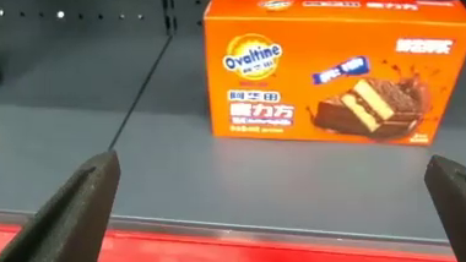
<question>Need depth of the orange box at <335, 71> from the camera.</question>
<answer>26.8 cm</answer>
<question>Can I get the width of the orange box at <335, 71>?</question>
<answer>9.8 cm</answer>
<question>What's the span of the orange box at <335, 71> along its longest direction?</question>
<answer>16.6 cm</answer>
